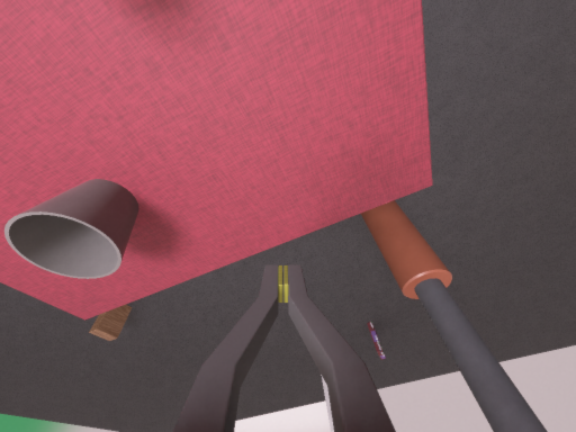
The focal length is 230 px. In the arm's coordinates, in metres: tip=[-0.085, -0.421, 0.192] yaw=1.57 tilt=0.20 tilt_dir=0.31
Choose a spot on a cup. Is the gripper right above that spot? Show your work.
Cup: pixel (73, 239)
Spot straight below the gripper: (273, 157)
Gap right in the picture ≈ -0.231 m
Gap up in the picture ≈ -0.074 m
Picture right, in the arm's axes = (cos(yaw), sin(yaw)) = (cos(1.57), sin(1.57)) = (0.001, 1.000)
Picture up, in the arm's axes = (-sin(yaw), cos(yaw)) = (-1.000, 0.001)
Move = gap right · picture right + gap up · picture up = -0.231 · (0.001, 1.000) + (-0.074) · (-1.000, 0.001) = (0.074, -0.231) m
Goal = tip + move = (-0.085, -0.421) + (0.074, -0.231) = (-0.011, -0.652) m
Distance to move = √(0.074² + (-0.231)²) = 0.243 m
Lined up (within 0.02 m)? 0.243 ≥ 0.02, so no
